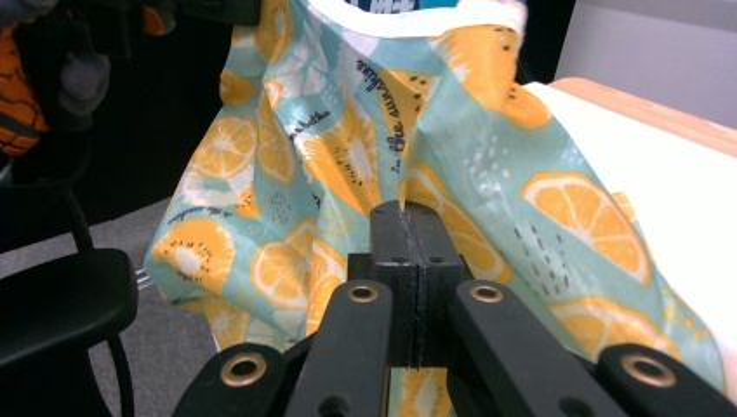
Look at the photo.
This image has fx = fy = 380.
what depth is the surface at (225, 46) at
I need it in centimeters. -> It's roughly 108.3 centimeters from the lens.
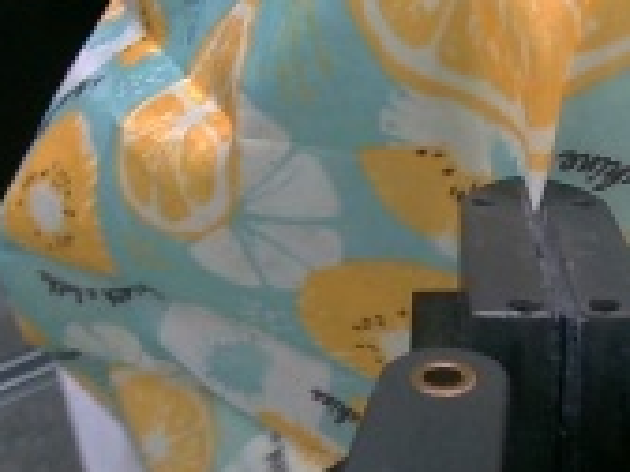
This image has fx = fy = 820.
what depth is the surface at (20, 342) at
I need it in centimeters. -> It's roughly 137.7 centimeters from the lens.
